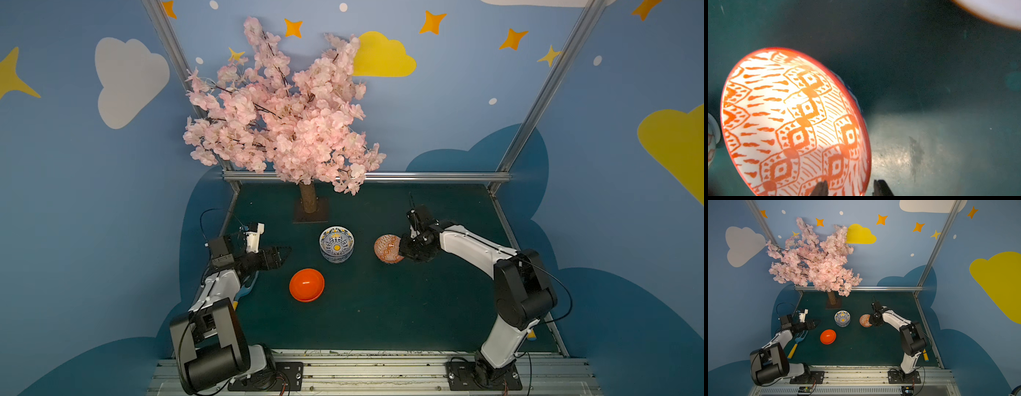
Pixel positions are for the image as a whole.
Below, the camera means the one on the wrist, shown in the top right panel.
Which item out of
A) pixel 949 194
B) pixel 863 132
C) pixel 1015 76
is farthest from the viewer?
pixel 949 194

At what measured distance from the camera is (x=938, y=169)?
0.139 m

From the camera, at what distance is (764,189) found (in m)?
0.116

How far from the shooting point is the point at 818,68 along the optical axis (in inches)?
2.91

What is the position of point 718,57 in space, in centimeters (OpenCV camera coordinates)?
(-17.7, -4.6, 16.9)

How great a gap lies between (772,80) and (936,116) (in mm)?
132

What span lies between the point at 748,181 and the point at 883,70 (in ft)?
0.469

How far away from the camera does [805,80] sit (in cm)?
11.4

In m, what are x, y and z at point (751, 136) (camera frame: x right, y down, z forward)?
(-0.100, 0.032, 0.125)

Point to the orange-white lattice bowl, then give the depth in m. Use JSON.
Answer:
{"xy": [794, 129], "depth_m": 0.131}

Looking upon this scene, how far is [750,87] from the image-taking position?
113 millimetres

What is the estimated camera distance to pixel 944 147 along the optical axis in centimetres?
13.4

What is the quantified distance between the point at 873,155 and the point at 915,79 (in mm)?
75

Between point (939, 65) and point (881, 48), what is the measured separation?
0.045 meters

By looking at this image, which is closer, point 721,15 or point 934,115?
point 934,115

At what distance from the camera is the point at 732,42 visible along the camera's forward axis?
160 mm

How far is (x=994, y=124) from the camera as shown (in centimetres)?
12.4

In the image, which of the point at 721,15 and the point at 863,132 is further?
the point at 721,15
